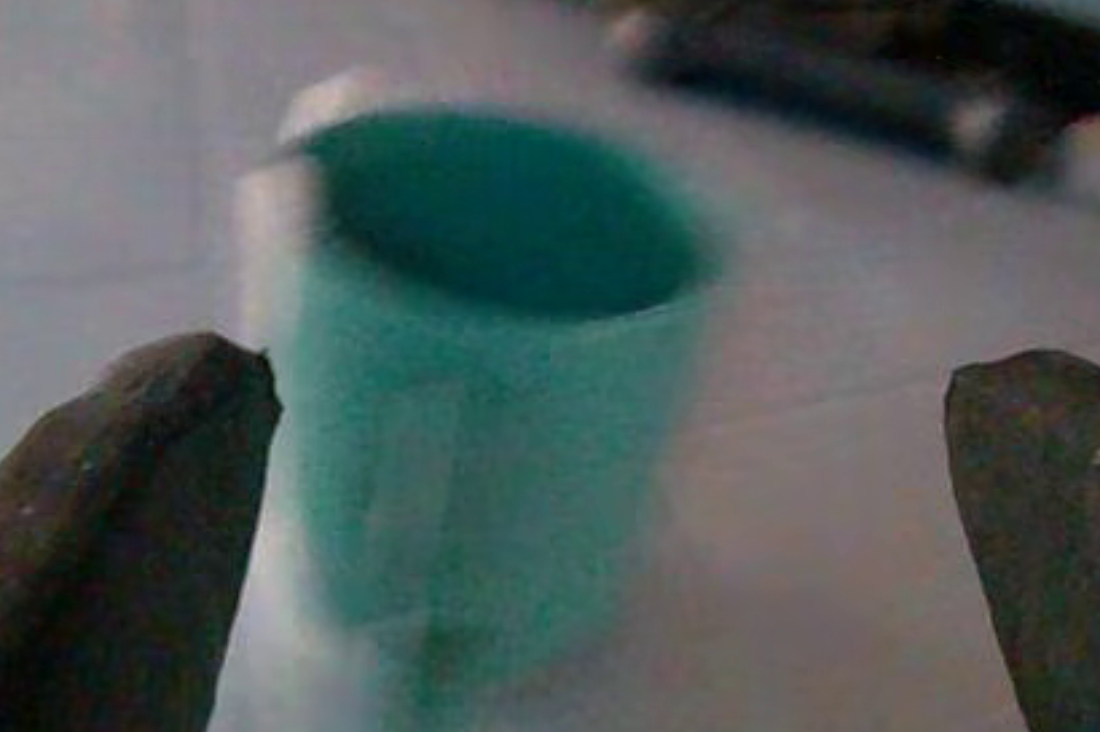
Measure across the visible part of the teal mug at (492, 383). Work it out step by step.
Real span ≈ 11.0 cm
Edge pixels: (456, 703), (522, 120)
Apparent span = √((522 - 456)² + (703 - 120)²) = 587 px
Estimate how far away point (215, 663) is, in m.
0.089
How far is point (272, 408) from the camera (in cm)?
10.2
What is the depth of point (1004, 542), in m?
0.091
